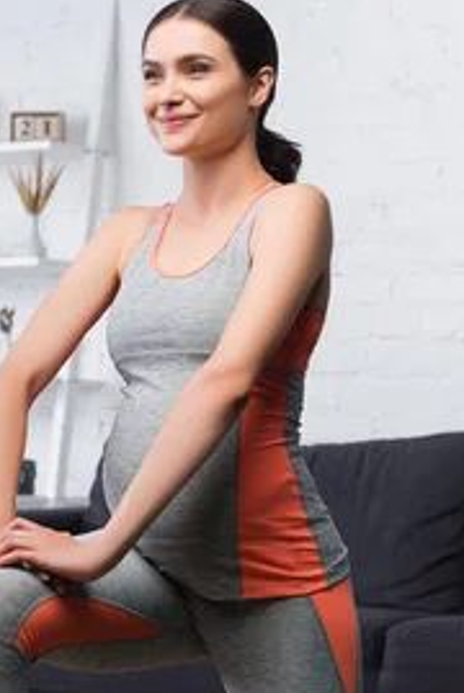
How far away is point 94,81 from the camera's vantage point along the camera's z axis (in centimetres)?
553

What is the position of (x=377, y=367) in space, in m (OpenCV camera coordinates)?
(0.36, 0.05, 5.05)

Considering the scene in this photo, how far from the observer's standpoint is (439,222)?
4980 mm

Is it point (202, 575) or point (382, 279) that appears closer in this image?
point (202, 575)

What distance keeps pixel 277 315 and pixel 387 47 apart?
2.69 metres

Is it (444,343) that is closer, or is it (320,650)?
(320,650)

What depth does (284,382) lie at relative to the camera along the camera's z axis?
261 cm

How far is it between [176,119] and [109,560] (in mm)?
585

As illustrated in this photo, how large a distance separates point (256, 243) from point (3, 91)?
3229 millimetres

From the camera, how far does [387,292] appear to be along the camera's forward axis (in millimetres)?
5044

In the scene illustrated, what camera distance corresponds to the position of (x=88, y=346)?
5.51 m

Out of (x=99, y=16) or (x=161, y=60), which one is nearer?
(x=161, y=60)

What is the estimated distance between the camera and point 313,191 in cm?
262

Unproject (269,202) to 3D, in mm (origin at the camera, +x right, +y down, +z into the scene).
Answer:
(48, -184, 2618)

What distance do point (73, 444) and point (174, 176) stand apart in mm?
772

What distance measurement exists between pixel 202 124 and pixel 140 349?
0.98ft

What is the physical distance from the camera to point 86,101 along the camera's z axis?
556cm

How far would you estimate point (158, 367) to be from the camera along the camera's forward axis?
2630 mm

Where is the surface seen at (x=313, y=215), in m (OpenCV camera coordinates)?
(0.10, -0.17, 2.59)

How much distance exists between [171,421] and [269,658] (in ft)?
1.10

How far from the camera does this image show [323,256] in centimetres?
259
